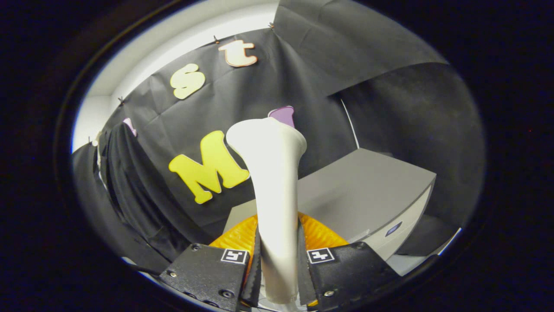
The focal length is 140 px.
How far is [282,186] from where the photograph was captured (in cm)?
11.6

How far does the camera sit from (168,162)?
0.550m

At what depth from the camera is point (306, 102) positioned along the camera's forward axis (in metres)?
0.630

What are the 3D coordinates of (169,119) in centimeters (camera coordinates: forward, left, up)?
(52.3, 57.9, 22.6)

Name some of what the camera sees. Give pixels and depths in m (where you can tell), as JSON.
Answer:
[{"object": "white garment steamer", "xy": [272, 186], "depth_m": 0.115}, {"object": "grey table", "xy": [368, 190], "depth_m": 0.247}, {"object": "dark garment", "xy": [130, 186]}]

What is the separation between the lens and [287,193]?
0.114 meters

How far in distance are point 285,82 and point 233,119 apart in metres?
0.336

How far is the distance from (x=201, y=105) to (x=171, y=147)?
0.956ft

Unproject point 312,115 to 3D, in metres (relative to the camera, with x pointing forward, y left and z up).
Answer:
(0.649, -0.157, 0.242)

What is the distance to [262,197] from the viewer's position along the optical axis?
0.114m

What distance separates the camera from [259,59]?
0.557 metres

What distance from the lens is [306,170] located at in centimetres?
73.5

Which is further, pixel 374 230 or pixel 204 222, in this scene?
pixel 204 222

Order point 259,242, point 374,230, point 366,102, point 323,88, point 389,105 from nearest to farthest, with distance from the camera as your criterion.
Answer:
point 259,242
point 374,230
point 389,105
point 366,102
point 323,88

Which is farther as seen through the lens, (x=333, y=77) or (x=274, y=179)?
(x=333, y=77)

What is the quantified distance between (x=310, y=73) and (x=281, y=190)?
670 millimetres

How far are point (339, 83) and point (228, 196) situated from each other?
790 millimetres

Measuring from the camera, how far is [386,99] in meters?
0.343
